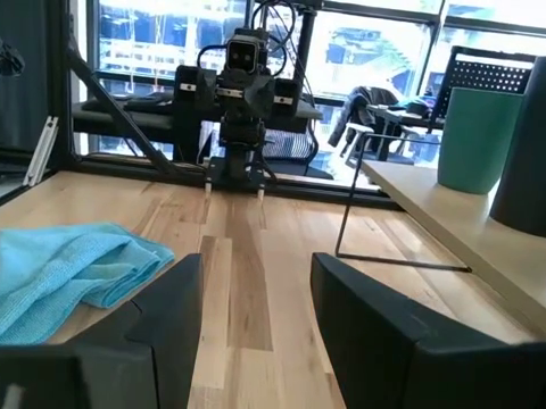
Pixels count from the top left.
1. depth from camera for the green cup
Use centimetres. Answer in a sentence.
It's about 36.1 cm away.
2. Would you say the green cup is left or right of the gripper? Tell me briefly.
From what I can see, right.
